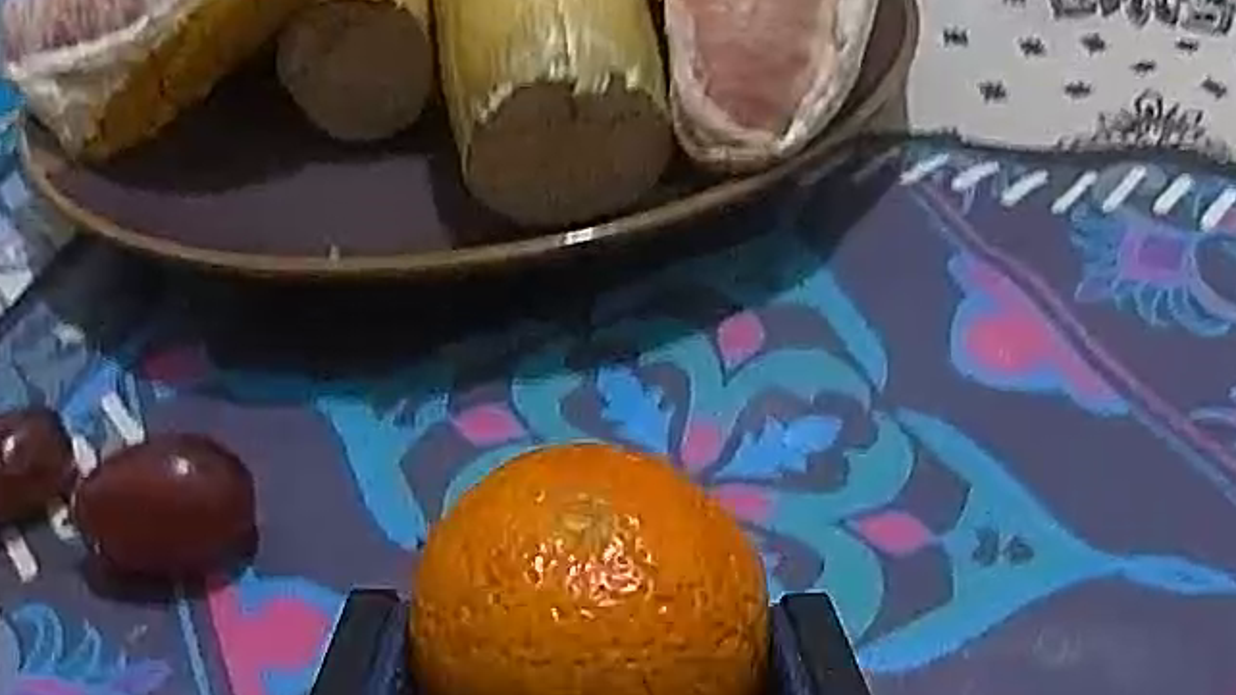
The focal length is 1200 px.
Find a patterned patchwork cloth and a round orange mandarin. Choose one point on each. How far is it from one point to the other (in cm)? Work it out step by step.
Patterned patchwork cloth: at (1192, 416), depth ≈ 17.1 cm
Round orange mandarin: at (590, 618), depth ≈ 10.6 cm
Gap across the image ≈ 9.7 cm
Depth gap = 17.1 - 10.6 = 6.5 cm
Total distance = √(gap across the image² + depth gap²) = √(9.7² + 6.5²) = 11.7 cm
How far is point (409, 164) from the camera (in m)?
0.233
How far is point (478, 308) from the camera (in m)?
0.201
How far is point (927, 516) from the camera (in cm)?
16.4
